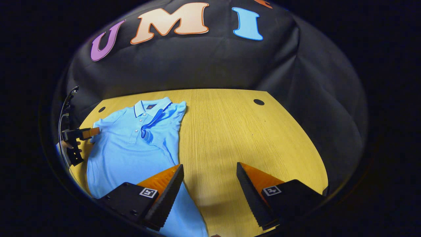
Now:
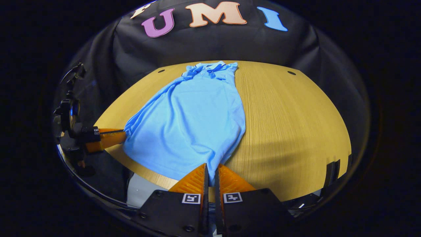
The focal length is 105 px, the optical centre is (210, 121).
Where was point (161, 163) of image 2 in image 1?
out of view
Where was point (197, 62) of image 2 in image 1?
[142, 95]
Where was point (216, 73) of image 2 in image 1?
[154, 128]
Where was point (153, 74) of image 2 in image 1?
[94, 114]
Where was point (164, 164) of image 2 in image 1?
out of view
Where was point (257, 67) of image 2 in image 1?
[214, 103]
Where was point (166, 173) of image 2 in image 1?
out of view
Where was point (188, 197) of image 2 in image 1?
on the gripper
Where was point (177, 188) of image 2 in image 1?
on the gripper
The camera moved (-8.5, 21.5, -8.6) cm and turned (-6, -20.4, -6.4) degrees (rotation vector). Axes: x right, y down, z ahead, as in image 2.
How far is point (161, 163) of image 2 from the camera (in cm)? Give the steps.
Match in image 1: out of view, so can't triangulate
Estimated depth ~ 17.8 cm
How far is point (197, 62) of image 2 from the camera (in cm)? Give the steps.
Match in image 1: (142, 95)
Lens distortion: too large to triangulate
Estimated depth ~ 62.7 cm
